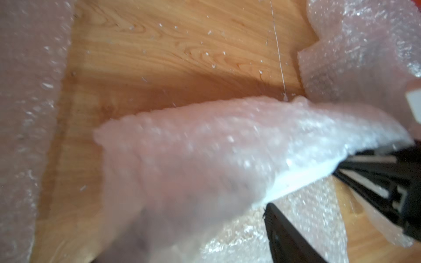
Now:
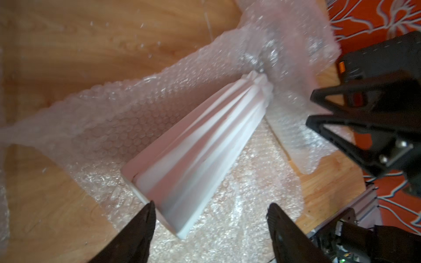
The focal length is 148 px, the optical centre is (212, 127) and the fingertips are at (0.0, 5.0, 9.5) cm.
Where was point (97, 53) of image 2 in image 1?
[161, 57]
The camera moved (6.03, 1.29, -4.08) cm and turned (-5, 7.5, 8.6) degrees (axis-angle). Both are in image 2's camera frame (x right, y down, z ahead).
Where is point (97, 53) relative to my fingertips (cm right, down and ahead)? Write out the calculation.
Match in image 1: (161, 57)
Lens distortion: small
Corrected for the turn = (161, 57) rotated by (5, -7.5, -8.6) degrees = (123, 46)
Shift in x = 123 - 97 = 26 px
Pixels from centre = 123 - 212 = -89 px
Depth = (focal length * move right - pixels from centre * move ahead) / shift = (148 * 6.03 - (-89) * (-4.08)) / 26 = (892.44 - 363.12) / 26 = 529.32 / 26 = 20.4 cm
Right of the camera: about -16.0 cm
Down from the camera: about -9.6 cm
From the fingertips = (right, down, depth) - fingertips = (-16.0, -9.6, 20.4) - (0.0, 5.0, 9.5) = (-16.0, -14.6, 10.9) cm
If I closed now, would that point be between the fingertips? no
